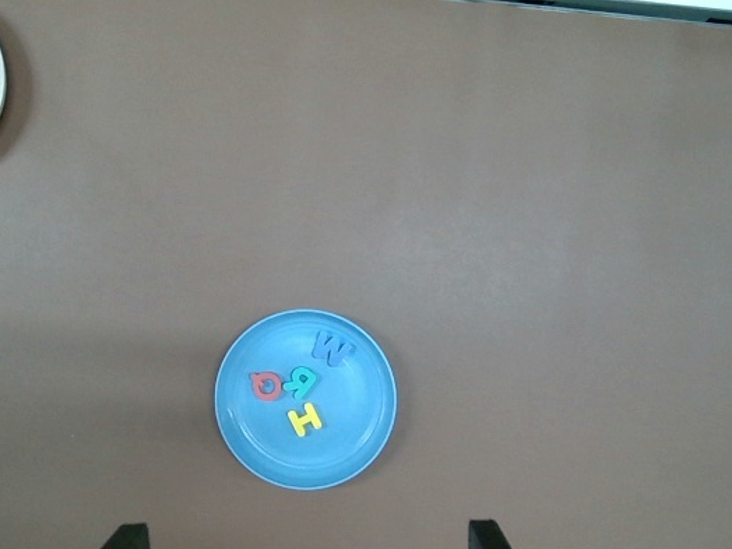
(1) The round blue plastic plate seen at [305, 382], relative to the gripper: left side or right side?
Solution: Left.
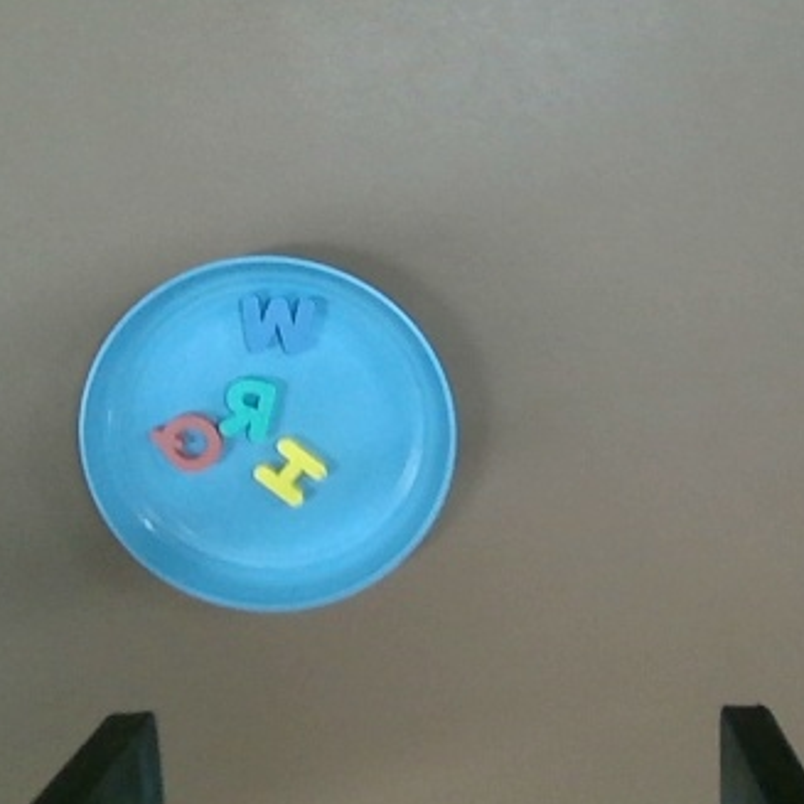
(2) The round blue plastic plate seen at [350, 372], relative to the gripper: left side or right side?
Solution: Left.
